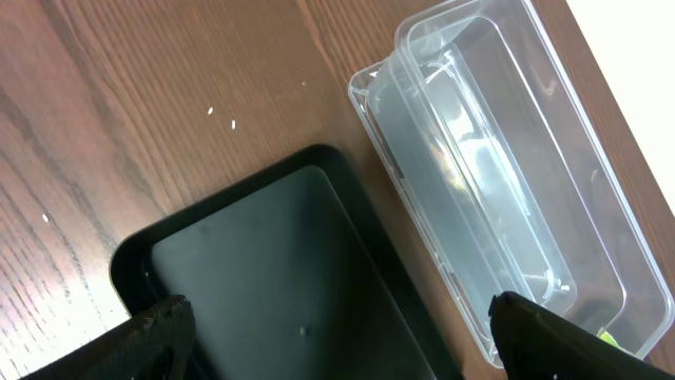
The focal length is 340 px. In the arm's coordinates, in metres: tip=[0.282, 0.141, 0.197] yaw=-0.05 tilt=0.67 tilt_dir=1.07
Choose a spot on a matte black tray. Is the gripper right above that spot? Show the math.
Matte black tray: at (275, 253)
Spot straight below the gripper: (258, 261)
Offset right in the picture ≈ 0.015 m
Offset up in the picture ≈ 0.006 m
Picture right, in the arm's axes = (cos(yaw), sin(yaw)) = (cos(-0.05), sin(-0.05)) = (0.999, -0.050)
Picture up, in the arm's axes = (-sin(yaw), cos(yaw)) = (0.050, 0.999)
Move = offset right × picture right + offset up × picture up = 0.015 × (0.999, -0.050) + 0.006 × (0.050, 0.999) = (0.015, 0.005) m
New position = tip + move = (0.282, 0.141) + (0.015, 0.005) = (0.297, 0.146) m
Length of the move = √(0.015² + 0.005²) = 0.016 m
Lined up (within 0.02 m)? 0.016 < 0.02, so yes
